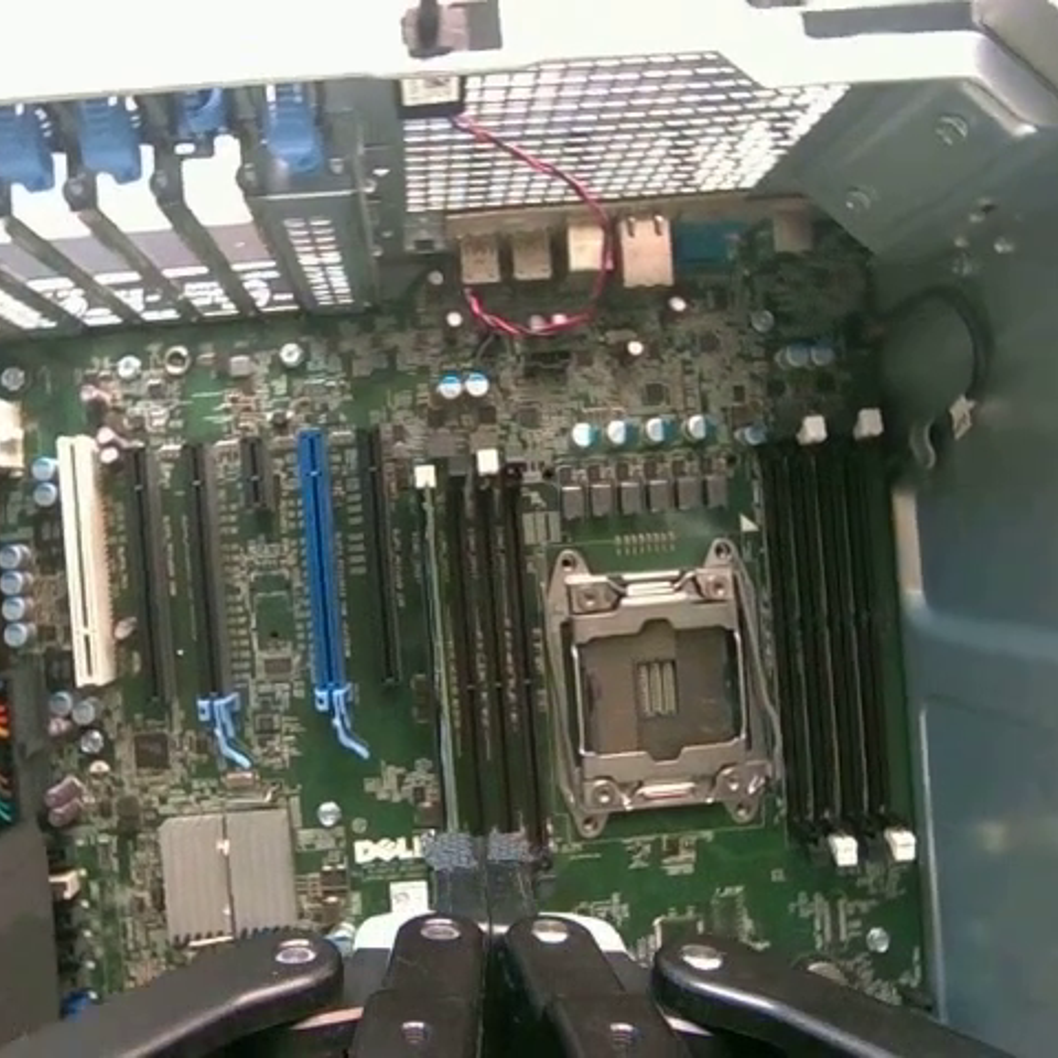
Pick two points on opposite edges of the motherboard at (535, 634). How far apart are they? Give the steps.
Real span ≈ 30.5 cm
Opposite edges: (50, 676), (889, 605)
Apparent span = √((889 − 50)² + (676 − 605)²) = 842 px
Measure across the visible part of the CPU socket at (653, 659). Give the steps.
Real span ≈ 8.5 cm
Opposite edges: (645, 573), (668, 808)
Apparent span = √((668 − 645)² + (808 − 573)²) = 236 px
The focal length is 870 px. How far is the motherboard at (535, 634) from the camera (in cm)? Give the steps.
Distance from the camera = focal length × real span / apparent span = 870 × 30.5 / 842 = 31.5 cm
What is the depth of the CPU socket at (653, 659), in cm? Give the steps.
Distance from the camera = focal length × real span / apparent span = 870 × 8.5 / 236 = 31.3 cm
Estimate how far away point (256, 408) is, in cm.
31.4
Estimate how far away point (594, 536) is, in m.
0.316
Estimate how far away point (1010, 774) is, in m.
0.265
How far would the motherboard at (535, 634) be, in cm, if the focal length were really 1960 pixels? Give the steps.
Distance from the camera = focal length × real span / apparent span = 1960 × 30.5 / 842 = 71.0 cm
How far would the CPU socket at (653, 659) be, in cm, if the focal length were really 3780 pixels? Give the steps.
Distance from the camera = focal length × real span / apparent span = 3780 × 8.5 / 236 = 136.1 cm
